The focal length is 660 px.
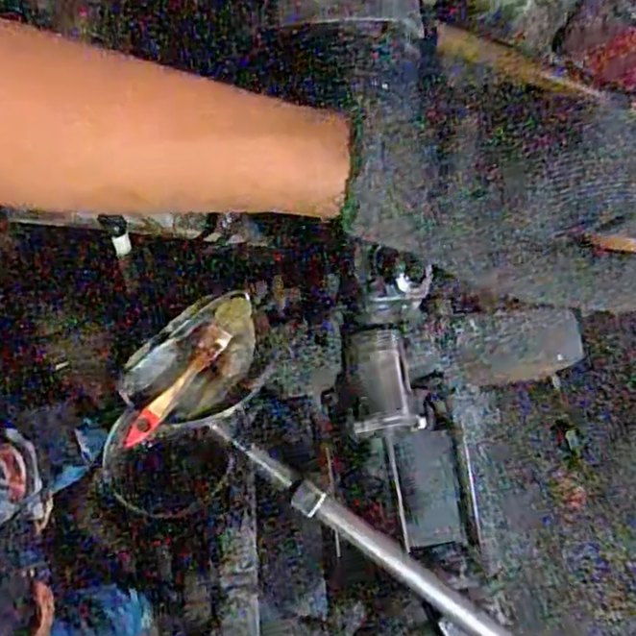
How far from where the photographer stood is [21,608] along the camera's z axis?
0.446 m

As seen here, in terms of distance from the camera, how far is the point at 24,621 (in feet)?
1.472

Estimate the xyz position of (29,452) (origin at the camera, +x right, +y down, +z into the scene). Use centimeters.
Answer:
(-22.2, 10.3, 51.1)

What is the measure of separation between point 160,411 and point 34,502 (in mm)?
145

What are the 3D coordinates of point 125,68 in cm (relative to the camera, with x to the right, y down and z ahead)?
(-8.3, -10.8, 28.8)

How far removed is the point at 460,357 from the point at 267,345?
7.75 inches

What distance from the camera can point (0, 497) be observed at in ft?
1.467

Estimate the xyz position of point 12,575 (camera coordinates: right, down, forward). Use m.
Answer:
(-0.202, 0.171, 0.440)

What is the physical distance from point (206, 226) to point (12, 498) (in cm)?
41.0

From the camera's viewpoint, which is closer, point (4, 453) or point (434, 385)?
point (4, 453)

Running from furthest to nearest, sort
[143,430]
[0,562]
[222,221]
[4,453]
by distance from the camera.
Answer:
[222,221] > [143,430] > [4,453] > [0,562]

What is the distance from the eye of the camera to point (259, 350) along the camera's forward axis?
649mm

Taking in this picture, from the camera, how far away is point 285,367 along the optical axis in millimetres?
651

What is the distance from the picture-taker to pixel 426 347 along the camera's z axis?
0.661 meters

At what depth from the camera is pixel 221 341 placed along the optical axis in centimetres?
65.3

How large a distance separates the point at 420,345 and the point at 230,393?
0.632 feet

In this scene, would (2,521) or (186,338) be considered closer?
(2,521)

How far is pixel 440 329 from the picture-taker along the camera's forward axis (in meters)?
0.672

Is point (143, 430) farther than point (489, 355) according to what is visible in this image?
No

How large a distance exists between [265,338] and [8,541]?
296 millimetres

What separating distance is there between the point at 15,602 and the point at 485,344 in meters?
0.475

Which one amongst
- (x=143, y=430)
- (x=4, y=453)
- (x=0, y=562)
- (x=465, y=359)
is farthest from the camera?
(x=465, y=359)

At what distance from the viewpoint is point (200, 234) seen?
79.2 cm
